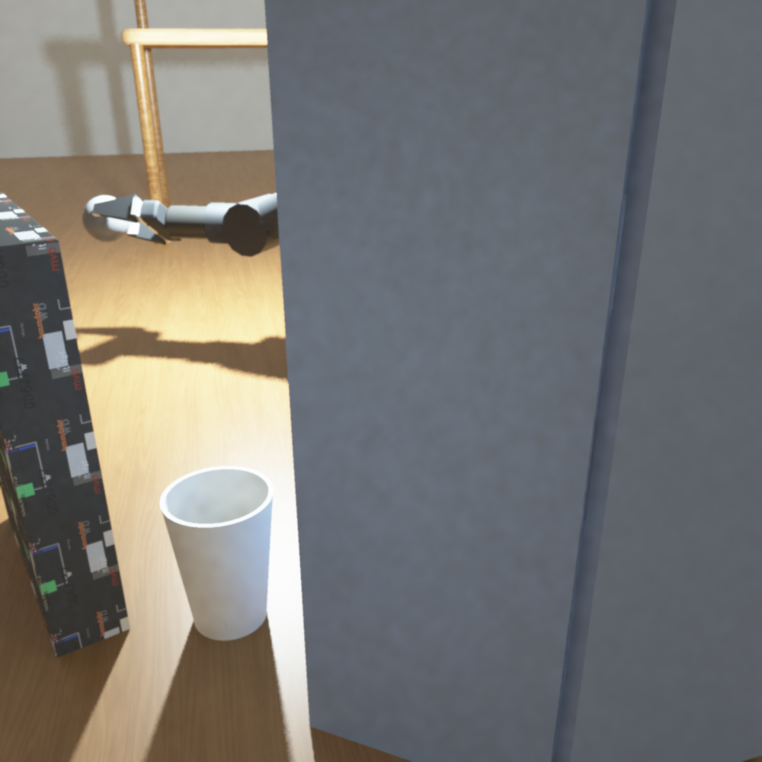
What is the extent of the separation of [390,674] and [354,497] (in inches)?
4.64

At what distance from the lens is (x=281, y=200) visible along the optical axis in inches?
13.12

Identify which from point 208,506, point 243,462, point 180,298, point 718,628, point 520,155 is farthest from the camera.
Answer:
point 180,298

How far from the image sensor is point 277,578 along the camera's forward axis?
60.2cm

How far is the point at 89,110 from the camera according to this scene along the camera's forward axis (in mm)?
3345

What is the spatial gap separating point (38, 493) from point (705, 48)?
1.461ft

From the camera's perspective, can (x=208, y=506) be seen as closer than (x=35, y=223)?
No

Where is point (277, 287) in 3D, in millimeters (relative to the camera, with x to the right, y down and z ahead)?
(-197, -178, 1385)

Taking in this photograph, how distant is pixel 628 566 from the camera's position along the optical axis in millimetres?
345

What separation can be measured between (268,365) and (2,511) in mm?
417

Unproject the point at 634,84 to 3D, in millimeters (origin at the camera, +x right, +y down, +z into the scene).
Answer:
(92, -107, 263)

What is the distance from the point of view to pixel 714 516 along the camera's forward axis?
349mm

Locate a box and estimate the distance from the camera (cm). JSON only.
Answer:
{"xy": [52, 444], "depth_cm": 46.9}

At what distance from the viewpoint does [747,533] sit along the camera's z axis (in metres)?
0.360

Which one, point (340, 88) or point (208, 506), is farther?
point (208, 506)

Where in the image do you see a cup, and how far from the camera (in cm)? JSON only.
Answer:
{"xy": [223, 550], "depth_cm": 49.6}

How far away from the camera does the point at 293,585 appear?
594 mm

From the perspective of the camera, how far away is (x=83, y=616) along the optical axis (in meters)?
0.523

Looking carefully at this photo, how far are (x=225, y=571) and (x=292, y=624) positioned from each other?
0.268ft
